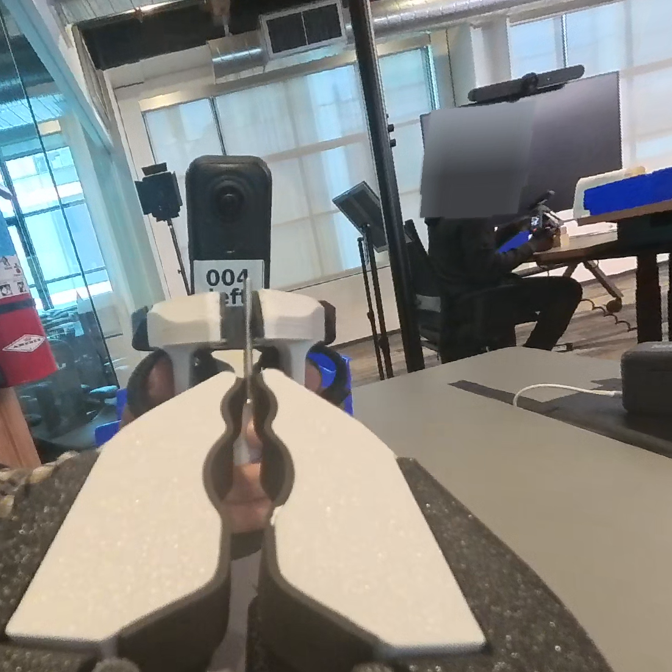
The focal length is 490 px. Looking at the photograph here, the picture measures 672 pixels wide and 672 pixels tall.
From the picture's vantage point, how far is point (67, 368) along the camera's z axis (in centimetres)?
293.9

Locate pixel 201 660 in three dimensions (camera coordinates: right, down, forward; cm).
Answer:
(-2.0, 5.0, 6.5)

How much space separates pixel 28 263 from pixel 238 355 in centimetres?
504.9

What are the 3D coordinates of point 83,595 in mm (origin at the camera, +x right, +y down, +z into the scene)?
(-35, 36, 58)

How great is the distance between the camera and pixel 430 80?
5629mm

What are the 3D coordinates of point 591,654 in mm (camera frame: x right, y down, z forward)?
(32, 41, 64)

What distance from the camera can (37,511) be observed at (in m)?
0.070

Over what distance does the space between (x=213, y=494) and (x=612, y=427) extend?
0.499 meters

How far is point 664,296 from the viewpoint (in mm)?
4612

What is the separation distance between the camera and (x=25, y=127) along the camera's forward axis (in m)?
4.067

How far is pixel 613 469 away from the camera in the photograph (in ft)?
1.389

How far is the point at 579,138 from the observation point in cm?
475.2

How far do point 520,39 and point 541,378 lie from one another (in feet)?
20.091

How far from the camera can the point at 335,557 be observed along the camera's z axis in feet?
0.235

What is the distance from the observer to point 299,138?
5323 mm
